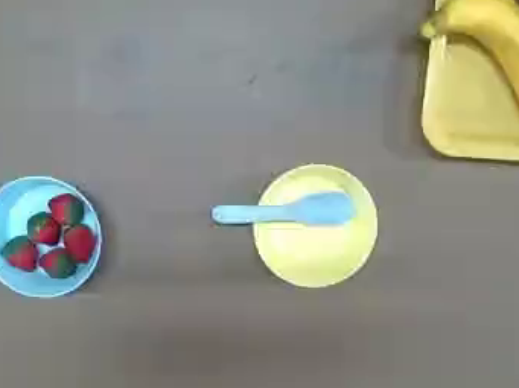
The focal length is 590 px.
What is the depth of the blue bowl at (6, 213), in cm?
58.5
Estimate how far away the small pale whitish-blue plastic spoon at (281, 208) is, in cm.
61.1
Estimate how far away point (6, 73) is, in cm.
58.8
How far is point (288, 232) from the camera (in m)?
0.605
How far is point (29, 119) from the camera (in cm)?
59.6
